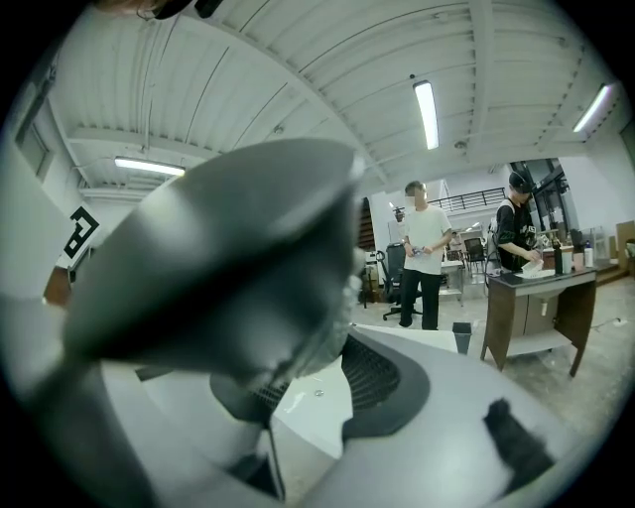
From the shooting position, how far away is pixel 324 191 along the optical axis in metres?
0.071

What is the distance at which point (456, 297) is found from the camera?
2553 mm

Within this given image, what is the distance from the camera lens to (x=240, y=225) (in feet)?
0.218

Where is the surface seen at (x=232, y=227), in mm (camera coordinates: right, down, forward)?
(-42, -13, 66)

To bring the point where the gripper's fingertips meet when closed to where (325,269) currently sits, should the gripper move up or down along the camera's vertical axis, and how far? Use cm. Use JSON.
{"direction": "up", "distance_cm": 4.6}

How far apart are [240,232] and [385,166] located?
3.612m

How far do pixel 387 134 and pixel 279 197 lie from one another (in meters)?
2.867

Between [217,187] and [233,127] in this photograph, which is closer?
[217,187]

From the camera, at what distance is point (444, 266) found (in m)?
2.345

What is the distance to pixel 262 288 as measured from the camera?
0.215 ft

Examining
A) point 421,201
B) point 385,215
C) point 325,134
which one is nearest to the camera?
point 421,201

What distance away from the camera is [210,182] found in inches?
2.67

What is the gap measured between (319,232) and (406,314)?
2.043 meters

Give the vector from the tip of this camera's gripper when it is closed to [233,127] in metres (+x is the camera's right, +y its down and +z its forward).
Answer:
(-1.180, -1.784, 1.416)

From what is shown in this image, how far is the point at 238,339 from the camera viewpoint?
64mm

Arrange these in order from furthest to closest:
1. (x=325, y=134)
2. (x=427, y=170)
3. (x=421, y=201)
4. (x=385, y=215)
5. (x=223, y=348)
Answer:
(x=385, y=215) > (x=427, y=170) > (x=325, y=134) > (x=421, y=201) > (x=223, y=348)

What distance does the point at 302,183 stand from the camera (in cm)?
7.1

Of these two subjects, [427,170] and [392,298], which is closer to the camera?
[392,298]

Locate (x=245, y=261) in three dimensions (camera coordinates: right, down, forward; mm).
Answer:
(-35, 3, 65)

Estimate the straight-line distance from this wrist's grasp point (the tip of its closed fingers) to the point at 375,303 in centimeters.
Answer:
362.2

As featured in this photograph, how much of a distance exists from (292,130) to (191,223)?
2.498m

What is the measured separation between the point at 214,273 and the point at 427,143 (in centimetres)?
279.9

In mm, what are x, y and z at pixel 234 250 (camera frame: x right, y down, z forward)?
(-40, -2, 65)

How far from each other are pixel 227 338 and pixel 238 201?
70 millimetres

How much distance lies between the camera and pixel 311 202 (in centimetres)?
7.0

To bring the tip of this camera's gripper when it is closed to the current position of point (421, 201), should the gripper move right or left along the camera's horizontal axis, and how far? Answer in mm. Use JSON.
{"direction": "right", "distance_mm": 1056}
